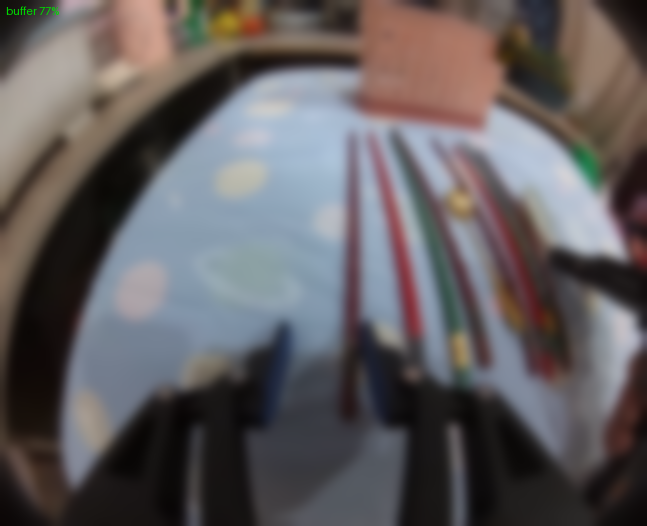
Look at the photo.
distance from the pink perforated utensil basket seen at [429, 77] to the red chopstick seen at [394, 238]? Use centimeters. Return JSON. {"value_cm": 21.6}
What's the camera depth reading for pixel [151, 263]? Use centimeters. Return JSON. {"value_cm": 14.8}
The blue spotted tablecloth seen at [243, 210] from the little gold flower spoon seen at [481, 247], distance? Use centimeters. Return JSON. {"value_cm": 17.9}
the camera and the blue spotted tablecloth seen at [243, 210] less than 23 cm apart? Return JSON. {"value": true}
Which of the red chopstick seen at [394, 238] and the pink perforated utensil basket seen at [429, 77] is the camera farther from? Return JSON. {"value": "pink perforated utensil basket"}
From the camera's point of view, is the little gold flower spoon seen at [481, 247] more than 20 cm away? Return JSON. {"value": false}
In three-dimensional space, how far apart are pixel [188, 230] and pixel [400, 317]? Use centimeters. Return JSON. {"value_cm": 15.6}
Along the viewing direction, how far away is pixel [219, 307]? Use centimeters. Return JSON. {"value_cm": 13.4}
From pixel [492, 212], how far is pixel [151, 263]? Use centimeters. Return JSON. {"value_cm": 27.6}
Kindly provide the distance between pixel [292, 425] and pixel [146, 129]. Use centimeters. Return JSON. {"value_cm": 51.9}
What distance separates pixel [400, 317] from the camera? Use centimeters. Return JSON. {"value_cm": 13.4}
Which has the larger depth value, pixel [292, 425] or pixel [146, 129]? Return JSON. {"value": "pixel [146, 129]"}
